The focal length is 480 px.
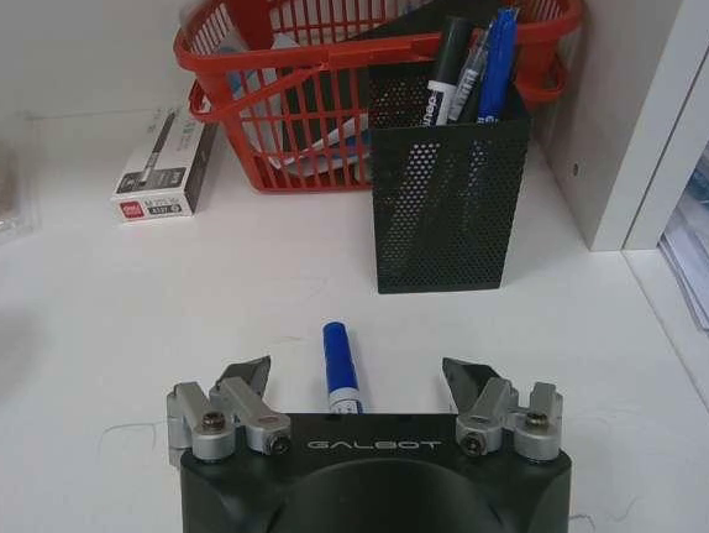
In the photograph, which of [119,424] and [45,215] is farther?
[45,215]

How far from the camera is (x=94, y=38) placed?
0.443 meters

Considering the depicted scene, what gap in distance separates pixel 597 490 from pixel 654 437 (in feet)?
0.129

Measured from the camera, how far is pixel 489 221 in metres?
0.252

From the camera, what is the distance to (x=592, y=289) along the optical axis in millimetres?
283

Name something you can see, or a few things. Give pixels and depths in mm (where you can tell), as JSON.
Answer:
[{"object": "blue cap", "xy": [341, 365], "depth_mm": 240}, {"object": "black mesh pen cup", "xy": [448, 197]}, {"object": "red basket", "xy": [315, 97], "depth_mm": 296}]

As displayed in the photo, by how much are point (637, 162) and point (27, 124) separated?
1.807ft

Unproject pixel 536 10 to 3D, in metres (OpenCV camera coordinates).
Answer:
(0.130, -0.183, 0.346)

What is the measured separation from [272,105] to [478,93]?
13.0cm

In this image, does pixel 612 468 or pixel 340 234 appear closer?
pixel 612 468

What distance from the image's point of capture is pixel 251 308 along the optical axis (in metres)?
0.293

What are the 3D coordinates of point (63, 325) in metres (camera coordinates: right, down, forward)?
(-0.182, 0.037, 0.293)

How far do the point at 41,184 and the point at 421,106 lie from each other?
1.119 feet

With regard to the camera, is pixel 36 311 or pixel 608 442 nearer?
pixel 608 442

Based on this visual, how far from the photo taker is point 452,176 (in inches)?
9.16

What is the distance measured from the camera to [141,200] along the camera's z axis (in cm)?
35.1

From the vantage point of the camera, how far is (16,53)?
1.486 feet

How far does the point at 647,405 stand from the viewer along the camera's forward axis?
9.18 inches
